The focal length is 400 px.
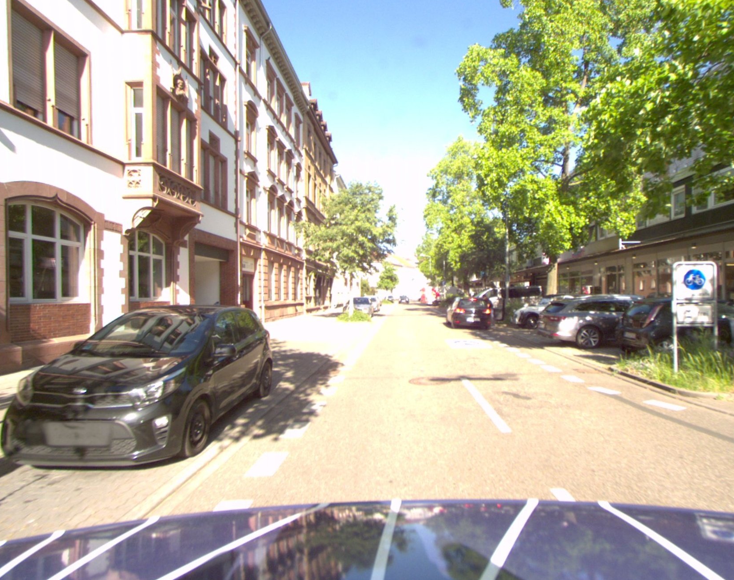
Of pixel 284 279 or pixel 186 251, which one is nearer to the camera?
pixel 186 251

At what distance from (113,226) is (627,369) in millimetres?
12835

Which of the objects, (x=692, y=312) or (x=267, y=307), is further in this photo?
(x=267, y=307)

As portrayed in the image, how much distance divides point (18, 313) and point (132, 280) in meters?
3.84

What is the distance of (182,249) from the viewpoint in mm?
14632

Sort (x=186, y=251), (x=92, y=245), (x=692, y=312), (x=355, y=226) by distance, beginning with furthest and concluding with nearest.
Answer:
1. (x=355, y=226)
2. (x=186, y=251)
3. (x=92, y=245)
4. (x=692, y=312)

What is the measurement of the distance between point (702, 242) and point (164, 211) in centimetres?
1977

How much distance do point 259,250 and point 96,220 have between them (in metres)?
11.3

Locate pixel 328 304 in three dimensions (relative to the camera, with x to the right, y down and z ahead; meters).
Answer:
(-3.65, 1.53, 41.09)

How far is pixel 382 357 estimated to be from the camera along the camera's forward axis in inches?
433

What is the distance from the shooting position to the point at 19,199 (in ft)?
28.5

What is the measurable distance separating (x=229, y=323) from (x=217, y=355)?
800 mm

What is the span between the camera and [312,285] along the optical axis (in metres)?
34.4

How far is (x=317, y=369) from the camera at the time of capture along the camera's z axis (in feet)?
31.8

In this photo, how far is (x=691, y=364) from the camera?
6.95 m

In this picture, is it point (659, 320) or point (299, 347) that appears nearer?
point (659, 320)

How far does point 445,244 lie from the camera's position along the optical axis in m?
44.9

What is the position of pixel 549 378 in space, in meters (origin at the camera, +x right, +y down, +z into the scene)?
(3.72, 1.78, 7.86)

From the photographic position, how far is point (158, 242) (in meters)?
13.7

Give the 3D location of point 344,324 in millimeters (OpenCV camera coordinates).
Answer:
(-1120, 1896, 22132)

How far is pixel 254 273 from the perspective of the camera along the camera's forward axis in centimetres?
2178

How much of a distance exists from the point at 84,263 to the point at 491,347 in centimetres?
1126

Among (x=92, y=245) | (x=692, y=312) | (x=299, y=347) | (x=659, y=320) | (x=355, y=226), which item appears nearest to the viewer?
(x=692, y=312)
